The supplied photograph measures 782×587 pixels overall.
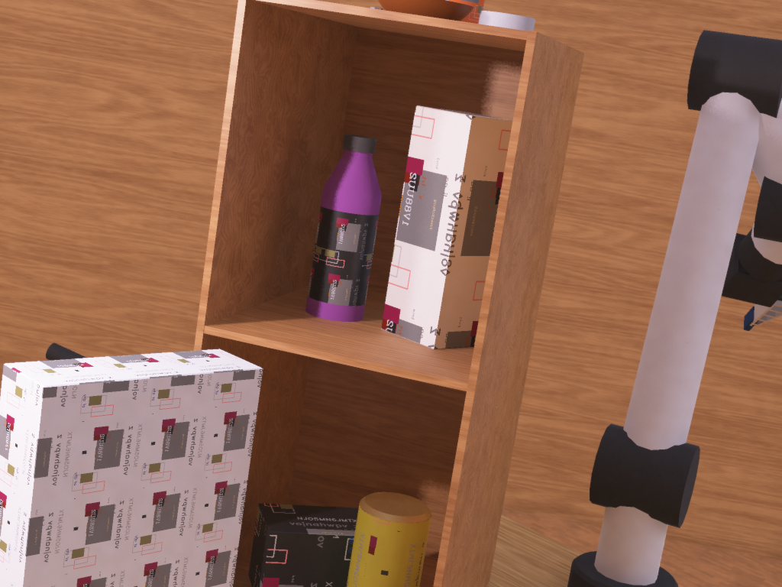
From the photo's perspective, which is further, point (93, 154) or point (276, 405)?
point (93, 154)

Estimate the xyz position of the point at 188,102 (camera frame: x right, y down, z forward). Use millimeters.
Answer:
(-610, -574, 3644)

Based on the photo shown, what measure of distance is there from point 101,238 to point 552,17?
1519 millimetres

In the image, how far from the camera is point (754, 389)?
360.5 centimetres

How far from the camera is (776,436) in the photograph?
11.880 ft

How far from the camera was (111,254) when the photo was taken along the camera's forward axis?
3.75m

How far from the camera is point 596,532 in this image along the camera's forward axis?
3.67m

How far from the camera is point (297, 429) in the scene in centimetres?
131.1

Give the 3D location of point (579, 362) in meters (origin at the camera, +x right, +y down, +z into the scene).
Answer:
(0.567, 0.208, 3.648)

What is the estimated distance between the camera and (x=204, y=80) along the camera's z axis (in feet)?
11.90

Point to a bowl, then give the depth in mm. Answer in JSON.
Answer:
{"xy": [428, 8], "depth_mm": 1042}

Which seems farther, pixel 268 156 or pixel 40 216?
pixel 40 216

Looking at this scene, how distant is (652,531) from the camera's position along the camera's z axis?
123.1cm

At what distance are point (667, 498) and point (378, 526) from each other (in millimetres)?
316

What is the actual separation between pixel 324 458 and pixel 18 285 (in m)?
2.72

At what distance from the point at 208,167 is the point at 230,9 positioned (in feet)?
1.55

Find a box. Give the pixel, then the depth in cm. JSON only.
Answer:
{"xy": [302, 546], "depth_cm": 111.8}

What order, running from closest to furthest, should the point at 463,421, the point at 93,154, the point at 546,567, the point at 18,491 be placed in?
1. the point at 18,491
2. the point at 463,421
3. the point at 546,567
4. the point at 93,154

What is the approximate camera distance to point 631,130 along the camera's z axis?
351.8cm
